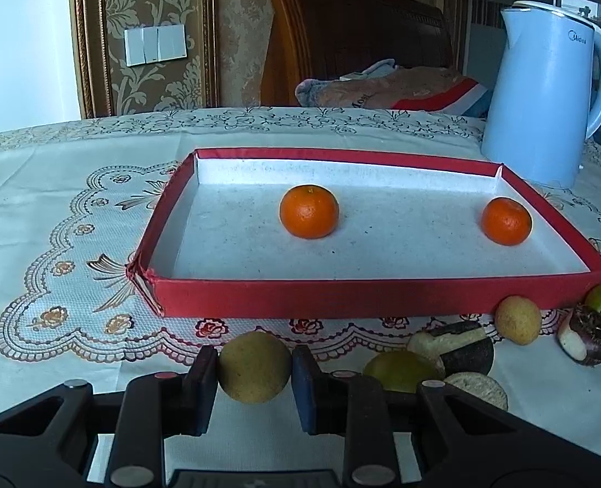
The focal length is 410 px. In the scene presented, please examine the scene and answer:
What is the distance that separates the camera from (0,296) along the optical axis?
221mm

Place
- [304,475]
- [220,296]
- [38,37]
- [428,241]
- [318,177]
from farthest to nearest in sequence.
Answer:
[38,37] → [318,177] → [428,241] → [220,296] → [304,475]

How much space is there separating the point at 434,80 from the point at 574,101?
51.80 inches

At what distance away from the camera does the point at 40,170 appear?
40.4cm

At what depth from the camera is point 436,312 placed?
23.7cm

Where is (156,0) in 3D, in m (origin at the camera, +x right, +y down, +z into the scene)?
(-0.326, -0.587, 0.816)

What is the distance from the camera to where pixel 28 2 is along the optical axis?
1.966ft

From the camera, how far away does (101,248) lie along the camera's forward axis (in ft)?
0.918

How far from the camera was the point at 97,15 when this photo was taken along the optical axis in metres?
0.708

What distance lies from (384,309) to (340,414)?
135mm

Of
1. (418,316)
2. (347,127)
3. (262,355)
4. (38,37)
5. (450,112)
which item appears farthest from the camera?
(450,112)

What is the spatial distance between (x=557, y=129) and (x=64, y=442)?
1.847 feet

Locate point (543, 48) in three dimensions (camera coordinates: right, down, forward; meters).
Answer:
(0.307, -0.241, 0.404)

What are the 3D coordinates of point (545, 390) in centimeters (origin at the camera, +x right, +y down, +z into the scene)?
(14.1, 8.0, 19.2)

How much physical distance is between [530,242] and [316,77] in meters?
1.088

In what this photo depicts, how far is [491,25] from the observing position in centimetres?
303.0

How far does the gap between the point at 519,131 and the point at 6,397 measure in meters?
0.573

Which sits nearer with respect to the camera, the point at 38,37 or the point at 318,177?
the point at 318,177

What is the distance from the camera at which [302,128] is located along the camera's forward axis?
55.5 cm

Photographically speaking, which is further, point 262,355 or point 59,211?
point 59,211

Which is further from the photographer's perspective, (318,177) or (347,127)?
(347,127)

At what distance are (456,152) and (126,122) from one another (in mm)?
480

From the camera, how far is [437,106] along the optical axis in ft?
4.426
